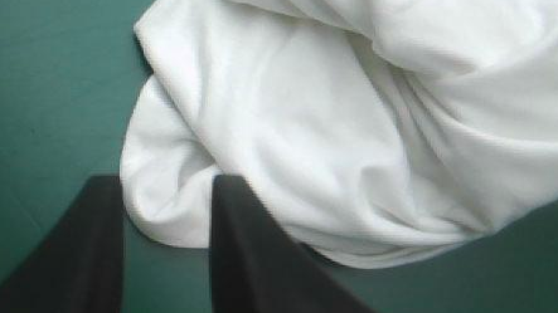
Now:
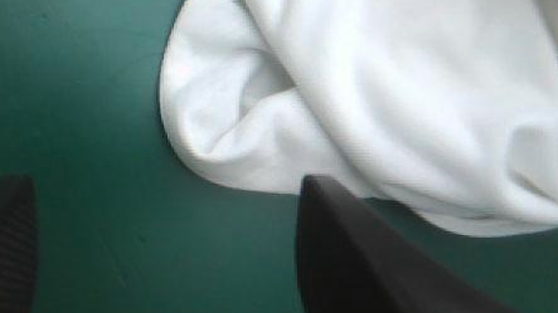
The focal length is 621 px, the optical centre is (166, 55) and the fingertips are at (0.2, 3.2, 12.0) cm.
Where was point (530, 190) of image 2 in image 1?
[389, 218]
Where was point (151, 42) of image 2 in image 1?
[112, 142]
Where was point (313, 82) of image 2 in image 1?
[224, 155]
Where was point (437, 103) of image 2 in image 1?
[309, 159]
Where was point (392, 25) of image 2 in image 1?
[276, 109]
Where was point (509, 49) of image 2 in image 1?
[355, 116]
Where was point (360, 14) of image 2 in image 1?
[254, 104]
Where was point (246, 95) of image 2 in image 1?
[182, 174]
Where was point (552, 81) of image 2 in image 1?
[388, 134]
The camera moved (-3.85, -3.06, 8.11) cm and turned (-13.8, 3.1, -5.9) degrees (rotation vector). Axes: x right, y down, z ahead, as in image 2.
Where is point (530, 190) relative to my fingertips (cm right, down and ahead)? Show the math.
In image 1: (389, 218)
Lens distortion: small
Corrected for the turn = (389, 218) rotated by (13.8, -3.1, 5.9) degrees = (335, 83)
Shift in x = 335 - 530 = -195 px
Pixels from centre = 335 - 166 = 169 px
Depth = (focal length × move right - pixels from centre × move ahead) / shift = (621 × (-3.85) - 169 × 8.11) / (-195) = (-2390.85 - 1370.59) / (-195) = -3761.44 / (-195) = 19.3 cm
Right of the camera = (x - centre x) × depth / focal length = (530 - 166) × 19.3 / 621 = 11.3 cm
Down from the camera = (y - centre y) × depth / focal length = (190 - 55) × 19.3 / 621 = 4.2 cm
Offset = (right, down, depth) - fingertips = (11.3, 4.2, 19.3) - (0.2, 3.2, 12.0) = (11.1, 1.0, 7.3) cm
Between the fingers? no
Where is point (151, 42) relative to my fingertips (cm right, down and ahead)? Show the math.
In image 1: (112, 142)
Lens distortion: small
Corrected for the turn = (112, 142) rotated by (13.8, -3.1, 5.9) degrees = (77, -16)
Shift in x = 77 - 151 = -74 px
Pixels from centre = 77 - 166 = -89 px
Depth = (focal length × move right - pixels from centre × move ahead) / shift = (621 × (-3.85) - (-89) × 8.11) / (-74) = (-2390.85 - (-721.79)) / (-74) = -1669.06 / (-74) = 22.6 cm
Right of the camera = (x - centre x) × depth / focal length = (151 - 166) × 22.6 / 621 = -0.5 cm
Down from the camera = (y - centre y) × depth / focal length = (42 - 55) × 22.6 / 621 = -0.5 cm
Offset = (right, down, depth) - fingertips = (-0.5, -0.5, 22.6) - (0.2, 3.2, 12.0) = (-0.7, -3.7, 10.6) cm
Between the fingers? no
